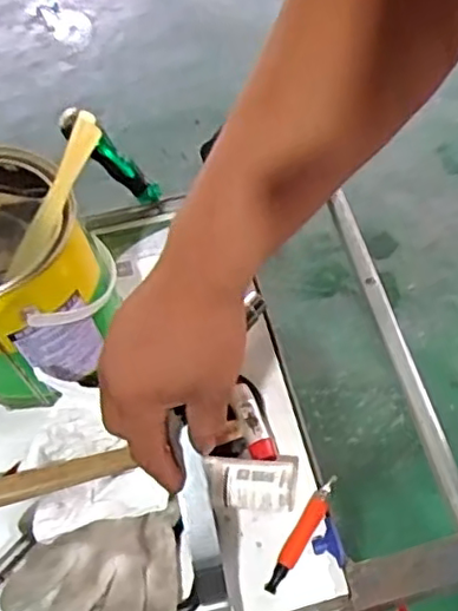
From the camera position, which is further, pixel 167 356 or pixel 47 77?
pixel 47 77

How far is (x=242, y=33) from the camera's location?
6.961ft

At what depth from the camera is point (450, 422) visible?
1.294 metres

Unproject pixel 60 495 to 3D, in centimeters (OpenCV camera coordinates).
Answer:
(-13.8, 15.9, 57.6)

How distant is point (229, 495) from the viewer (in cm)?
55.3

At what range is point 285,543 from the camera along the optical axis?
549 mm

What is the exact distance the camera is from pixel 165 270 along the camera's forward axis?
42.6 cm

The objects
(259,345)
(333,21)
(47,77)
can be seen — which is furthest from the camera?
(47,77)

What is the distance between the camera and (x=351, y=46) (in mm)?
386

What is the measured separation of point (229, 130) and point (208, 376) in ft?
0.448

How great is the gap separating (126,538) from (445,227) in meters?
1.243

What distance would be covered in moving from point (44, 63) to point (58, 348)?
5.425 feet

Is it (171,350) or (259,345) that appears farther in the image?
(259,345)

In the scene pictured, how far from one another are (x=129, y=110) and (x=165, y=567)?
1.575 m

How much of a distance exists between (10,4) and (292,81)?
6.869 feet

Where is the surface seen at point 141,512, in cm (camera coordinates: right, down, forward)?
(-7.2, 16.8, 55.3)

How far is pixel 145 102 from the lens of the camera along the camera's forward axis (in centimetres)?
199.4

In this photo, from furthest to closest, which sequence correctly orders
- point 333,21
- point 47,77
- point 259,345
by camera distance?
point 47,77 > point 259,345 > point 333,21

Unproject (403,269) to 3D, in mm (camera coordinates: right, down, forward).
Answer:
(385, -76, 1540)

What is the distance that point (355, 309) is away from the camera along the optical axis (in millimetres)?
1529

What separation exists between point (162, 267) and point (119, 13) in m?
1.922

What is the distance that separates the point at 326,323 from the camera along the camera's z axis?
1520 millimetres
